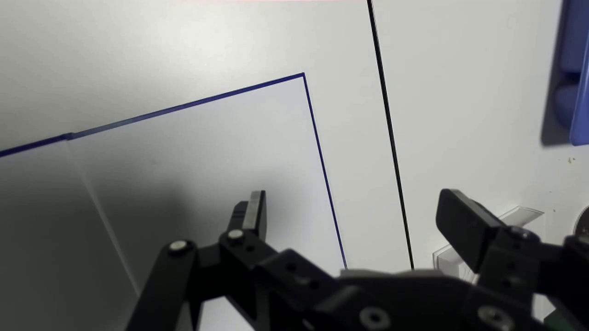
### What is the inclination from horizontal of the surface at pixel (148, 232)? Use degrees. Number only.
0

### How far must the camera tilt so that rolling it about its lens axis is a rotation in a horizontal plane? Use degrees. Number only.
27

